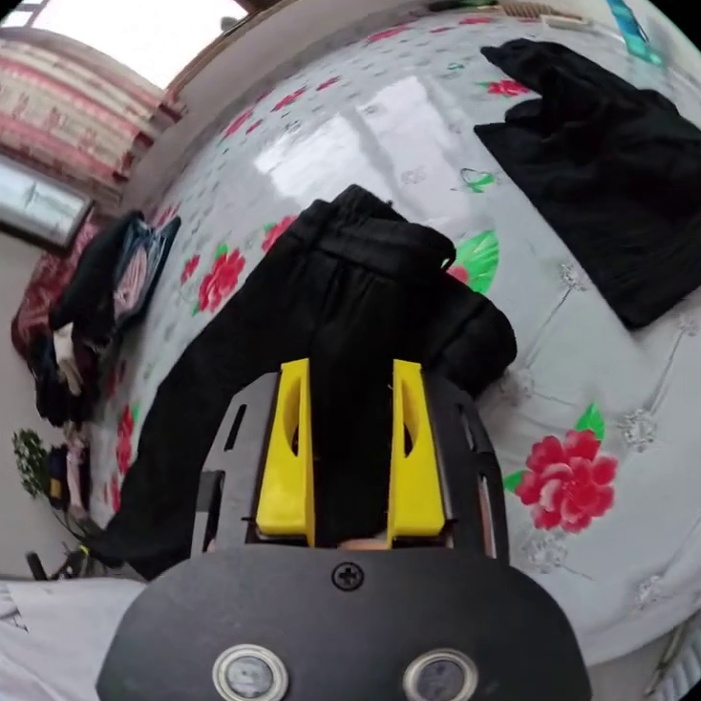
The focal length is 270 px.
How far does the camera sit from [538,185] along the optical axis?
0.218 metres

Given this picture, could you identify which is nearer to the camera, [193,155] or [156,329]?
[156,329]

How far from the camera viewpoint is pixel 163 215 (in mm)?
1038

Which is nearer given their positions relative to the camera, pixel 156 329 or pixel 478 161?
pixel 478 161

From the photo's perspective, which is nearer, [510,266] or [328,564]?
[328,564]

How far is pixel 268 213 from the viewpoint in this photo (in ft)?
1.528

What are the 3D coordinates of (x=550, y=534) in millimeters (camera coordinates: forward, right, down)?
(143, 159, 139)

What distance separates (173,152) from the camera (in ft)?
3.985

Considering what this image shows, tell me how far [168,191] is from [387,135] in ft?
4.912

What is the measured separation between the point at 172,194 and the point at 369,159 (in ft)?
4.298

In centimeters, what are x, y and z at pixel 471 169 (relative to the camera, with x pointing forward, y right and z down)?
(27.4, 15.0, -22.5)

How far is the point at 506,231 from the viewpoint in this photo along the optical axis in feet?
0.764

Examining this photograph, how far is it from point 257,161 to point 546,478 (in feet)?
2.795

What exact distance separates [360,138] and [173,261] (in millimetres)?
634

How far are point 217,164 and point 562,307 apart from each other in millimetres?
1144

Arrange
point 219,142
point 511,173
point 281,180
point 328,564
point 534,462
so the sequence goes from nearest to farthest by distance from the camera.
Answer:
point 328,564 → point 534,462 → point 511,173 → point 281,180 → point 219,142

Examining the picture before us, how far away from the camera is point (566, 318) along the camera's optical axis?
186 mm

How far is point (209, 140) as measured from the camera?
1.121 metres

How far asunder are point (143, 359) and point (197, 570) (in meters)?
0.785

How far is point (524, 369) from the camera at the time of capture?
7.67 inches

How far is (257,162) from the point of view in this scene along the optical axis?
1.972 ft

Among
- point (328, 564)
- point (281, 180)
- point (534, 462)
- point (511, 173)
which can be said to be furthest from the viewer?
point (281, 180)

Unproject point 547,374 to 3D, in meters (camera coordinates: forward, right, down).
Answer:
(0.184, 0.160, 0.017)
